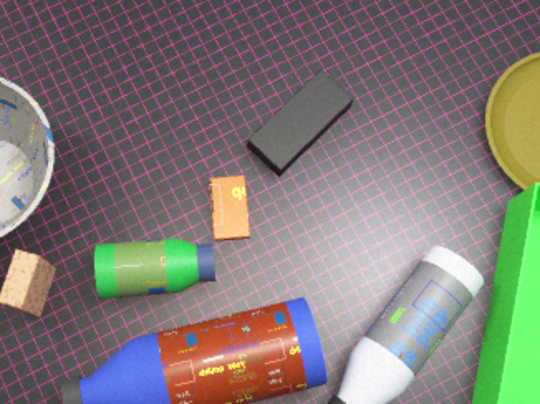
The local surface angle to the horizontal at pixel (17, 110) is 70 deg.
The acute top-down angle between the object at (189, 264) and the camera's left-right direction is 6 deg.
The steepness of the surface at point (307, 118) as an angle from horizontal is 0 deg.
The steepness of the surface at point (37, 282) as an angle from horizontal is 89 deg.
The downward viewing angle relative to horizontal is 76 deg.
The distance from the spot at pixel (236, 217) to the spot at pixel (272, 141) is 6.8 cm.
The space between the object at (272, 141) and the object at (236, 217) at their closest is 2.1 cm.
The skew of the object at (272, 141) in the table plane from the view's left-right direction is 46 deg.
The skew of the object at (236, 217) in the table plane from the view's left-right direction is 84 deg.
